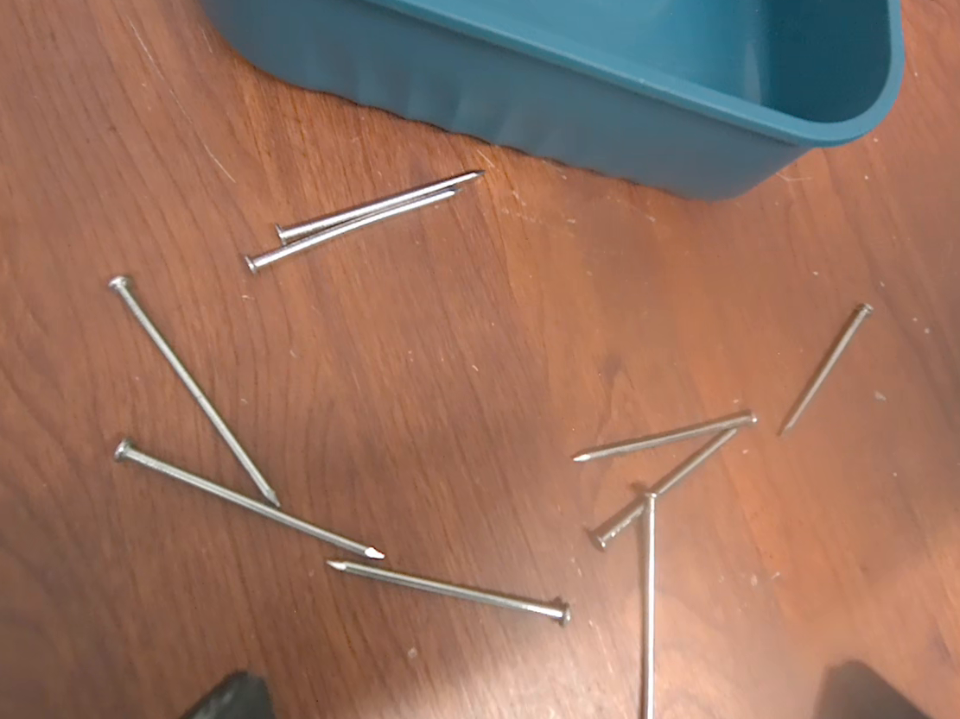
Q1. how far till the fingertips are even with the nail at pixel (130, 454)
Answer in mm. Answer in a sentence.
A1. The approach depth from the fingertips to the nail at pixel (130, 454) is about 66 mm.

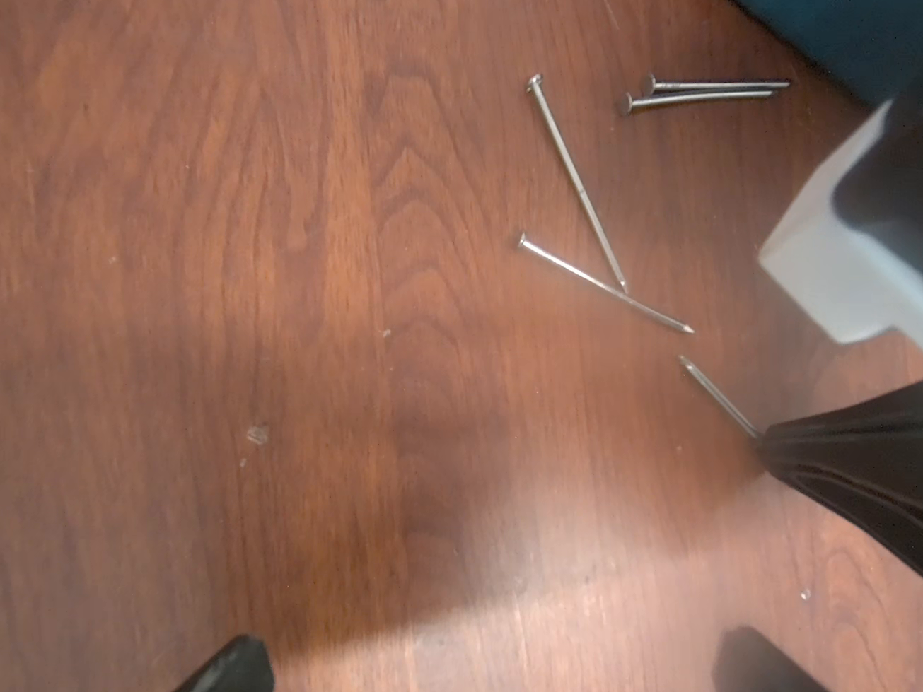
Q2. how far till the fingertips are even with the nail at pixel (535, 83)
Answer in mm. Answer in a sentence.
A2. The approach depth from the fingertips to the nail at pixel (535, 83) is about 122 mm.

